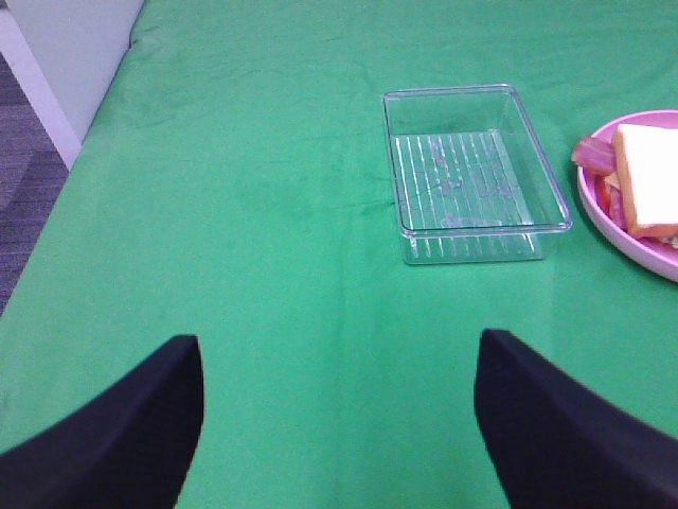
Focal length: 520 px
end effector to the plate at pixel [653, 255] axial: 26.8 cm
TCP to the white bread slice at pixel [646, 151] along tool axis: 33.7 cm
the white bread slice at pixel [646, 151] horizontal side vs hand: right
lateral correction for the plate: right
